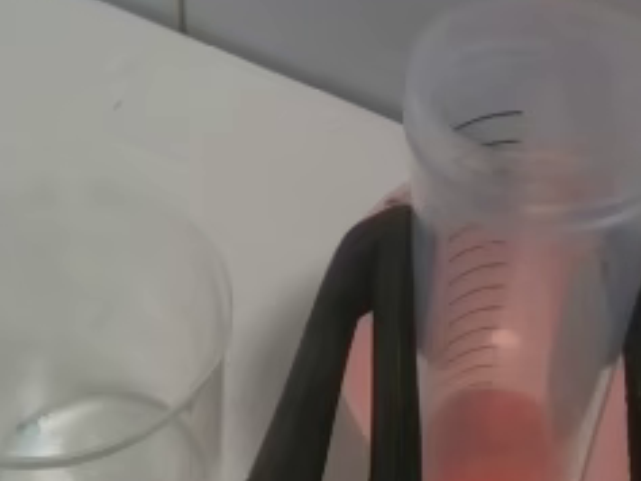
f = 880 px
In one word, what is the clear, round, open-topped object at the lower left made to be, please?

Container

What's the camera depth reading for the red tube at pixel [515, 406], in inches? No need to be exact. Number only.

5

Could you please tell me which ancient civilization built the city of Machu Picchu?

Machu Picchu was built by the Inca civilization in the 15th century.

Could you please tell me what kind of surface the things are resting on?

A plain white countertop

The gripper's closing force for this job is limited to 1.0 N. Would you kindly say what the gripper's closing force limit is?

1.0 N

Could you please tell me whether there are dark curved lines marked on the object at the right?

Yes, a series of dark curved lines is marked on it.

